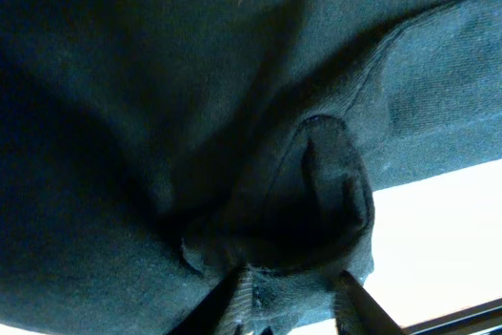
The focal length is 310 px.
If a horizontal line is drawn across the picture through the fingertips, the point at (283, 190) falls above it.
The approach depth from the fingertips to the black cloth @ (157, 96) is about 2.2 centimeters.
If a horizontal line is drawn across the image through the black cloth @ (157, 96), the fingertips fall below it.
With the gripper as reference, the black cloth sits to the left.
